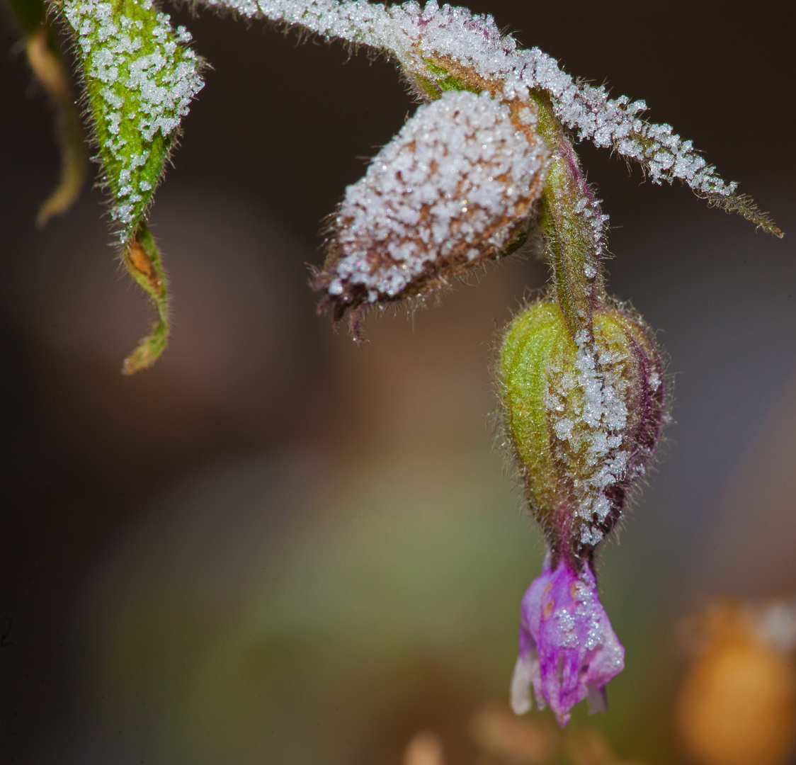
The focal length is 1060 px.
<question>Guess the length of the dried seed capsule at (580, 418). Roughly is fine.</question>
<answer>around 13 millimetres</answer>
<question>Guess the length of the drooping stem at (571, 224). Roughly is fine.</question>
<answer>around 12 millimetres</answer>
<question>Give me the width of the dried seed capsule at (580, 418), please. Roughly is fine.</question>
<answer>8 millimetres wide.</answer>
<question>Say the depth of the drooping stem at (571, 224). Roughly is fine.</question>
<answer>Approximately 50 millimetres.</answer>
